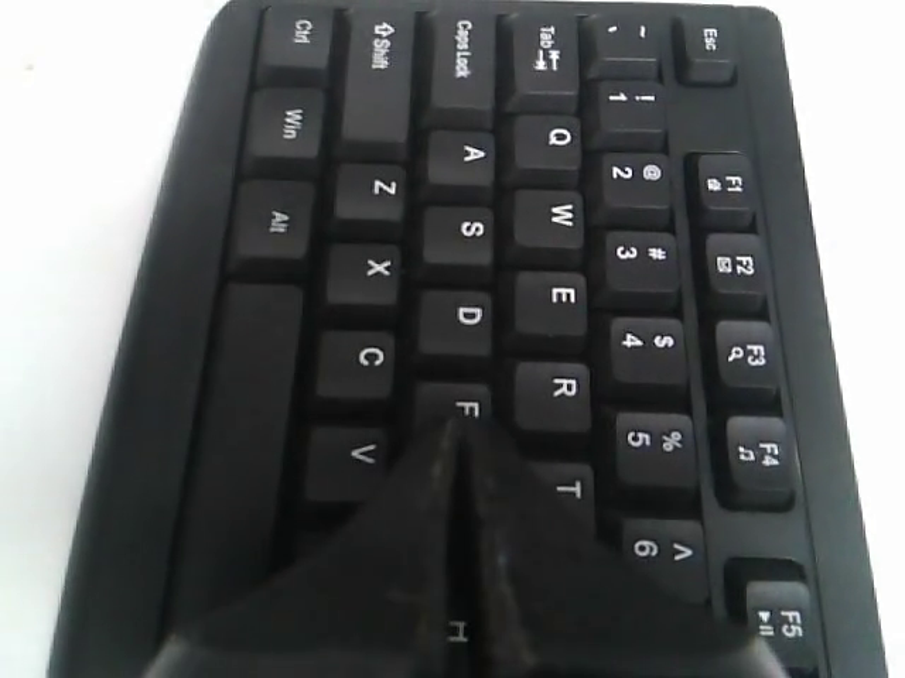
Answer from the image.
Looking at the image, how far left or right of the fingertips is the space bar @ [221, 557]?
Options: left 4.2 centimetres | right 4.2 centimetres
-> left 4.2 centimetres
